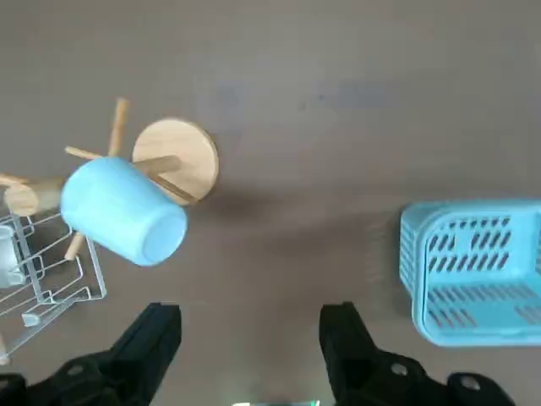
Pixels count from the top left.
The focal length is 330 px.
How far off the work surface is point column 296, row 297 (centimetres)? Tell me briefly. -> Measured up from the work surface, point column 296, row 297 is at 0.0 cm.
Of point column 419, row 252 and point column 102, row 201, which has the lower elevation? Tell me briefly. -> The one that's lower is point column 419, row 252.
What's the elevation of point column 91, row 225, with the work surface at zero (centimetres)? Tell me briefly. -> Relative to the work surface, the height of point column 91, row 225 is 33.1 cm.
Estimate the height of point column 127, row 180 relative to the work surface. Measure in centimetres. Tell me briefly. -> Measured up from the work surface, point column 127, row 180 is at 31.1 cm.
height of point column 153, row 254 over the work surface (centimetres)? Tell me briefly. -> Relative to the work surface, the height of point column 153, row 254 is 33.0 cm.
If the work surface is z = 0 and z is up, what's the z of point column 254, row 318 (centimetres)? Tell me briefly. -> Relative to the work surface, the height of point column 254, row 318 is 0.0 cm.
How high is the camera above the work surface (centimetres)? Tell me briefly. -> The lens's height over the work surface is 56.9 cm.
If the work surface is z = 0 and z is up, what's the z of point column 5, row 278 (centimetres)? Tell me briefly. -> Relative to the work surface, the height of point column 5, row 278 is 13.6 cm.
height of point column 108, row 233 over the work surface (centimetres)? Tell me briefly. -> Measured up from the work surface, point column 108, row 233 is at 33.6 cm.
